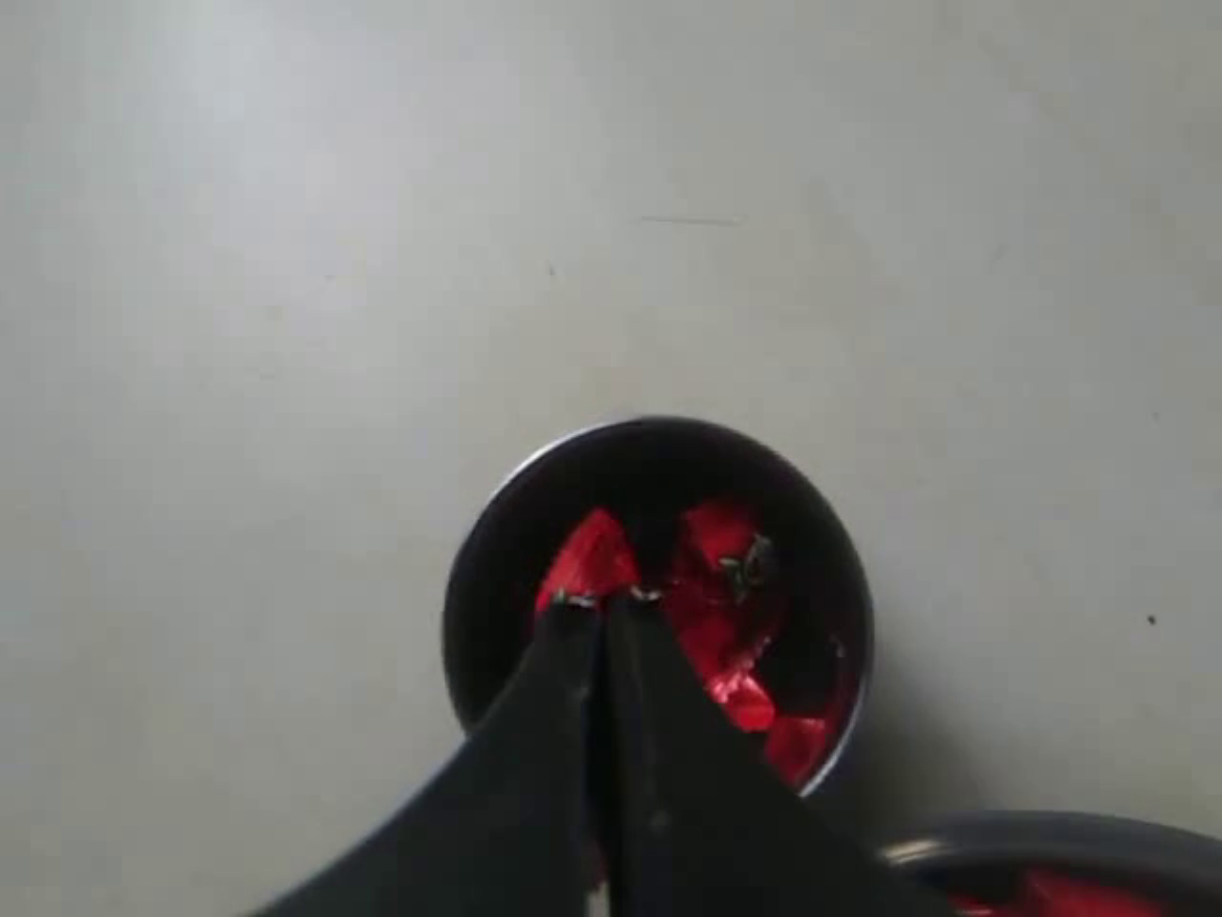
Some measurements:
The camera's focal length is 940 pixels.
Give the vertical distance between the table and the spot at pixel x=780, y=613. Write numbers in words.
Fifty millimetres
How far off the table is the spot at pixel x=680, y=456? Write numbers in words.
Sixty-five millimetres
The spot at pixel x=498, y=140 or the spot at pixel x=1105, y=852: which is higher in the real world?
The spot at pixel x=1105, y=852
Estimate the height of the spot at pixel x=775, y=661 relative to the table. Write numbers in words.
Fifty millimetres
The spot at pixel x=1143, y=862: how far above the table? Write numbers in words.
Thirty-five millimetres
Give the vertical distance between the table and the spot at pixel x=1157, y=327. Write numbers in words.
Zero millimetres
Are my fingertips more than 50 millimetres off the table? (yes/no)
Yes
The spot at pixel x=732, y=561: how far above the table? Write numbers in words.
Fifty-five millimetres
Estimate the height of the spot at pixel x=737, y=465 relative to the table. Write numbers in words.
Sixty-six millimetres
